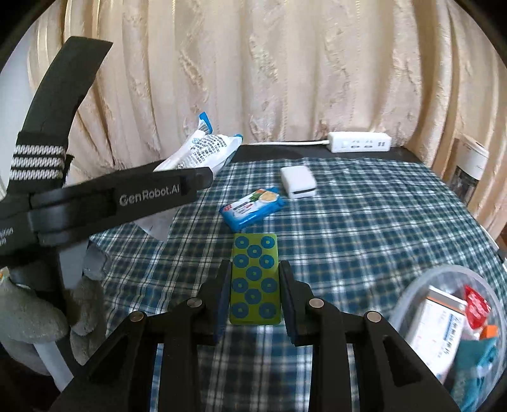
Prompt: Which lies at the greater depth: the green blister card seen at (254, 279) or the blue snack packet seen at (250, 209)? Answer in JSON.
Response: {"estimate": "blue snack packet"}

Prompt: How long is the blue snack packet seen at (250, 209) from one end to the other in inches? Answer in JSON.
Response: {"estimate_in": 3.4}

